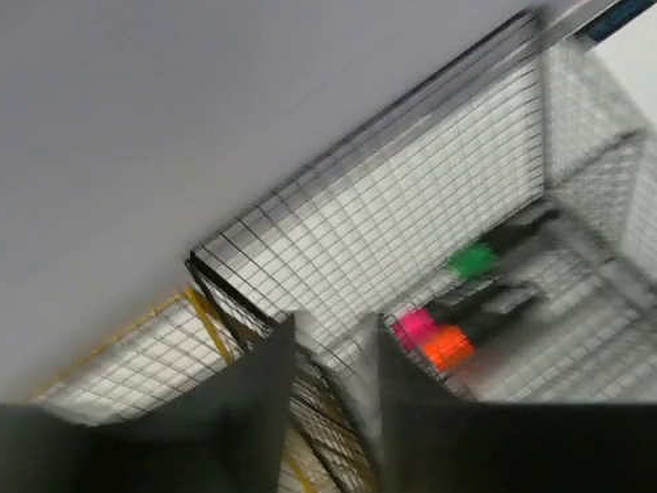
distance camera the spot at pixel (415, 310)
1: 0.424 metres
2: 0.779 metres
3: 0.230 metres
1: 0.424 metres
distance camera the spot at pixel (411, 78)
1: 0.573 metres
2: 0.888 metres
1: 0.573 metres
distance camera the spot at pixel (63, 312)
1: 0.843 metres
2: 0.560 metres
2: 0.560 metres
